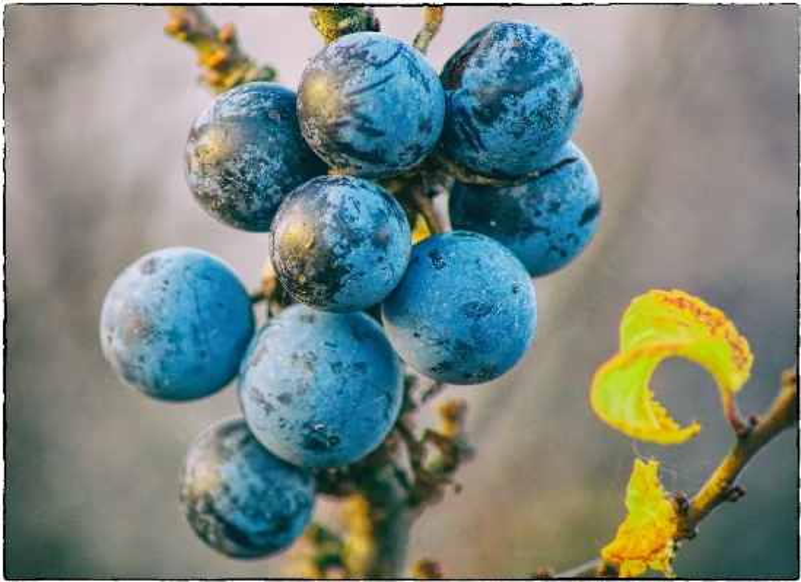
camera depth of the yellow leaf @ (661, 342): 82 millimeters
gripper opening for the yellow leaf @ (661, 342): 13 millimeters
